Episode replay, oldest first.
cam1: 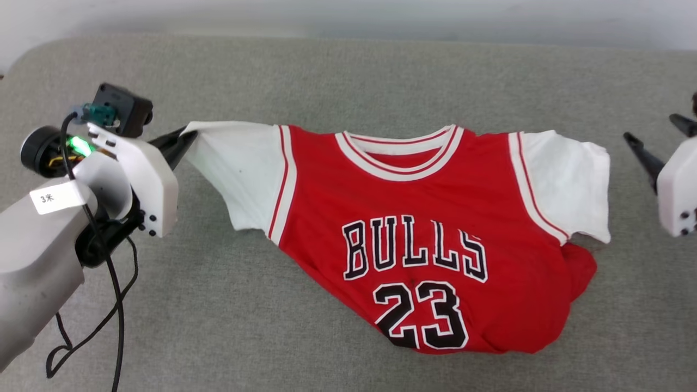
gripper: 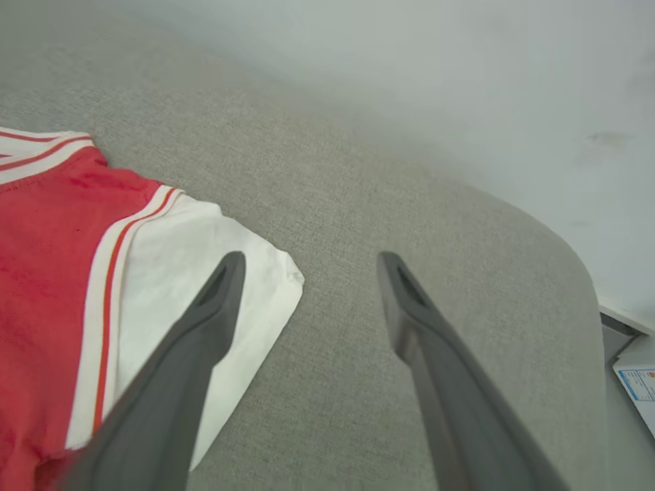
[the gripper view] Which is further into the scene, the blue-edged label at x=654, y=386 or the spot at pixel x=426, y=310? the blue-edged label at x=654, y=386
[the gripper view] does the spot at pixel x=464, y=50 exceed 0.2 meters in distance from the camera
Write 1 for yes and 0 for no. 1
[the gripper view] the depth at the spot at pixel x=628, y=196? 0.478 meters
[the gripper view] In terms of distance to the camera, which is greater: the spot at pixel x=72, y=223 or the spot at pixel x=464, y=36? the spot at pixel x=464, y=36
